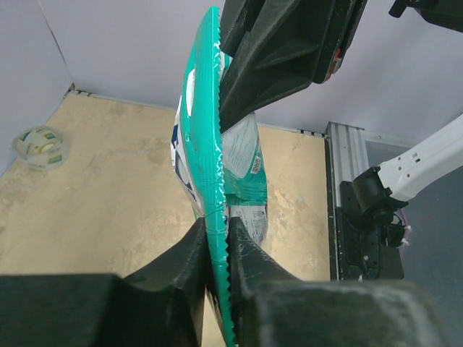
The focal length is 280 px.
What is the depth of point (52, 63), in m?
0.70
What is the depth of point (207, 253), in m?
0.11
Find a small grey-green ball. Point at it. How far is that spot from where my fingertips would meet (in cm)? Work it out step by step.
Where the fingertips would meet: pixel (219, 223), depth ≈ 14.8 cm
Small grey-green ball: pixel (41, 143), depth ≈ 62.2 cm
Ahead = object depth - fingertip depth = 62.2 - 14.8 = 47.4 cm
Right of the fingertips ≈ -42.4 cm
Down from the fingertips ≈ -9.7 cm
Straight-line distance = √(ahead² + right² + down²) = √(47.4² + (-42.4)² + (-9.7)²) = 64.3 cm
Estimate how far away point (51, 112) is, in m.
0.72
